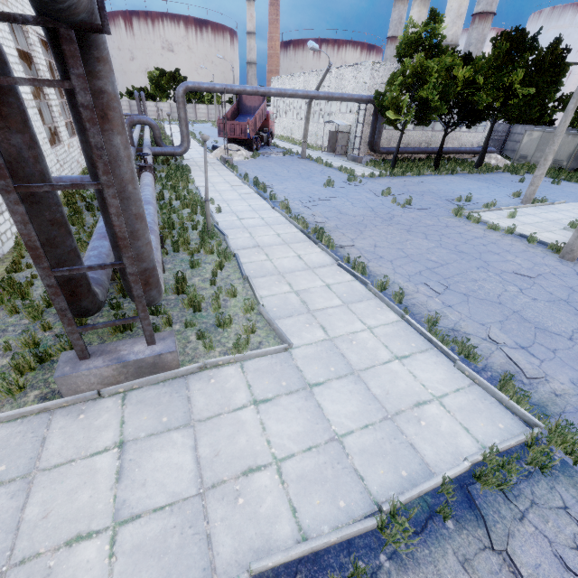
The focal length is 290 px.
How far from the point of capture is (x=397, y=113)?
22.0 metres

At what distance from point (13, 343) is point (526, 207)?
891 inches

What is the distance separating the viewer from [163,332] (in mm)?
5309

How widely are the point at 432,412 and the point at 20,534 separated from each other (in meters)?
5.70

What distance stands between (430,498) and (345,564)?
1377 mm

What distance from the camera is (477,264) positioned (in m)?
9.82

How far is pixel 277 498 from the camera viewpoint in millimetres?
3682

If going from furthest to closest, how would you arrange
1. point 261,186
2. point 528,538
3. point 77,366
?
1. point 261,186
2. point 77,366
3. point 528,538

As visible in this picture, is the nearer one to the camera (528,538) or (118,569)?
(118,569)

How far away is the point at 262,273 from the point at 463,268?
6.58m

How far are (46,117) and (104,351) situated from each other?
61.7 feet

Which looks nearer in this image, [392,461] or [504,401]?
[392,461]

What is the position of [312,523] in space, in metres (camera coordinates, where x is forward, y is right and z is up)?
(3.47, 0.29, -2.82)

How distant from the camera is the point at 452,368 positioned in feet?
18.8

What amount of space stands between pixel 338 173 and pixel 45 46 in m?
20.3

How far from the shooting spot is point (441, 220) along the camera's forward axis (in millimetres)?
13664

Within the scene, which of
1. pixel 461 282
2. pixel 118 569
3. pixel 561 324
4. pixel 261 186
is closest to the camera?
pixel 118 569

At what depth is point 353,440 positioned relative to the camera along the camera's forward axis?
14.3 ft

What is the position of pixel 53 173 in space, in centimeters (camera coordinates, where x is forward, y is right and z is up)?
(1405, -1144, 560)

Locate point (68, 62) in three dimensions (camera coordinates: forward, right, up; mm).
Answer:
(2938, -2244, 2300)

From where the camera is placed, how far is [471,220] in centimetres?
1359

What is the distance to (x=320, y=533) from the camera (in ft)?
11.1

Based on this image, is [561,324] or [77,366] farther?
[561,324]
